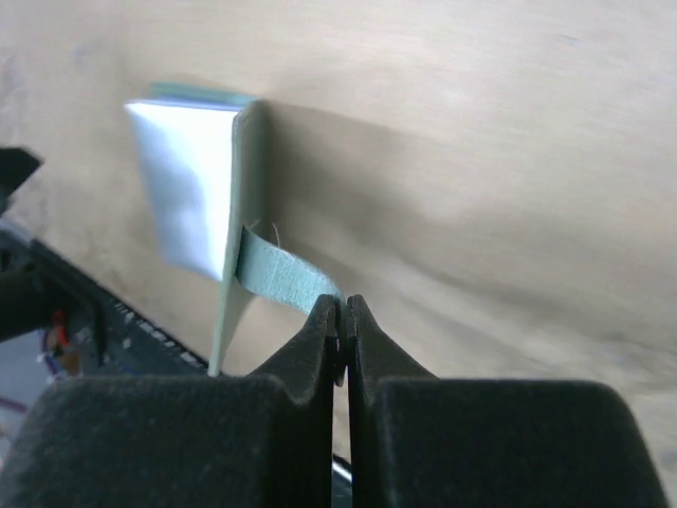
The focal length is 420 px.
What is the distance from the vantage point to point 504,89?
14.0 centimetres

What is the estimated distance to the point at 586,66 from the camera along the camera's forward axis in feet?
0.412

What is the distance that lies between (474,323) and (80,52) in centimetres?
30.0

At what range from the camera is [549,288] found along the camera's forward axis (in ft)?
0.493

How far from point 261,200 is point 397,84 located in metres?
0.090

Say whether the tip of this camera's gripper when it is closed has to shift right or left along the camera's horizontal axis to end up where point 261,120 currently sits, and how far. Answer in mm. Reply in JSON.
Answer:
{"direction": "left", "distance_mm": 39}

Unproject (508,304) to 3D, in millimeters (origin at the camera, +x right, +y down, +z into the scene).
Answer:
(63, 17, 161)

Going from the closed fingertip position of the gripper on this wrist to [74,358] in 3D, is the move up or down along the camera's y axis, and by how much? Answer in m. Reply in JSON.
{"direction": "down", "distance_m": 0.083}

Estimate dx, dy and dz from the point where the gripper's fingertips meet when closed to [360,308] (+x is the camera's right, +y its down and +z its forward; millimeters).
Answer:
(6, -1, -22)

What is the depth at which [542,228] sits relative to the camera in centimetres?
14.6

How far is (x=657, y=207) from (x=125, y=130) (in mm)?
288

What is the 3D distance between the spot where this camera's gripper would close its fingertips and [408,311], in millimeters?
49

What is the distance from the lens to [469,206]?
0.158 metres

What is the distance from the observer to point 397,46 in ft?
0.512

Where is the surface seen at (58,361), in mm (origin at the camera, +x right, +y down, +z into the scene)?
(-309, 110, 442)

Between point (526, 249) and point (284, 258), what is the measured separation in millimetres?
90

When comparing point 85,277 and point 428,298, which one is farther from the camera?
point 85,277

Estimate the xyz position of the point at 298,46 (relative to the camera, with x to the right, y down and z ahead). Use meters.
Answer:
(-0.020, -0.093, 0.180)

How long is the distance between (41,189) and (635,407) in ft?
1.484

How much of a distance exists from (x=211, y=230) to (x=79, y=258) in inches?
8.90

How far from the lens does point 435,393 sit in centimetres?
3.3

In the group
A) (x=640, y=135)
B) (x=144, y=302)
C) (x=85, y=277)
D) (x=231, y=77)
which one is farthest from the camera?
(x=85, y=277)

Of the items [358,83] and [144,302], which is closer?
[358,83]

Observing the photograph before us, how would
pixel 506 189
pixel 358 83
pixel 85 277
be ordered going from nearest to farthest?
pixel 506 189, pixel 358 83, pixel 85 277

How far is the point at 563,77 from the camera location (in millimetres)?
130

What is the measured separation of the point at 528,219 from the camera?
0.484ft

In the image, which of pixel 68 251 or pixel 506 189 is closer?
pixel 506 189
